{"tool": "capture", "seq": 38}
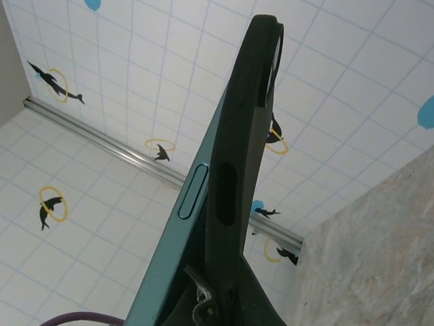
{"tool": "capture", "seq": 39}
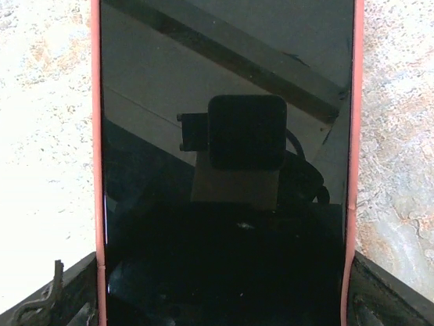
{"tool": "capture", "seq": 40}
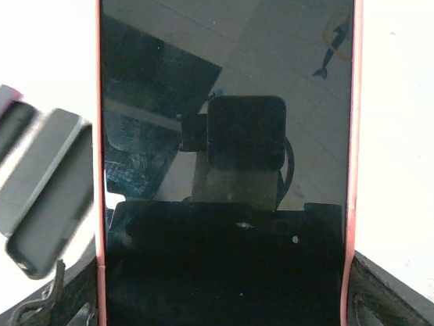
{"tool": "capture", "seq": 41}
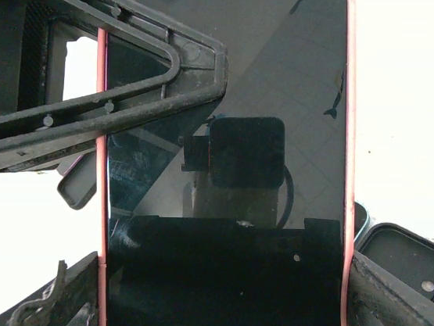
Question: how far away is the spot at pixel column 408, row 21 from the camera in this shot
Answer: 31.0 centimetres.

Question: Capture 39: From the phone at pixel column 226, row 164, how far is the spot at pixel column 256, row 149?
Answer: 0.9 centimetres.

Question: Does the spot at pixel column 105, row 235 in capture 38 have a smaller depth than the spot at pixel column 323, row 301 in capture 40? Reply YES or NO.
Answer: NO.

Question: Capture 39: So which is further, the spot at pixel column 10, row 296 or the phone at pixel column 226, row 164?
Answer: The spot at pixel column 10, row 296.

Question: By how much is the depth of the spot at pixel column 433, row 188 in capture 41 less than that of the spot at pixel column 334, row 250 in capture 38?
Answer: 44.7 centimetres.

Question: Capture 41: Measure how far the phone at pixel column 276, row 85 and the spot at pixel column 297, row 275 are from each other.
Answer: 5.4 centimetres.

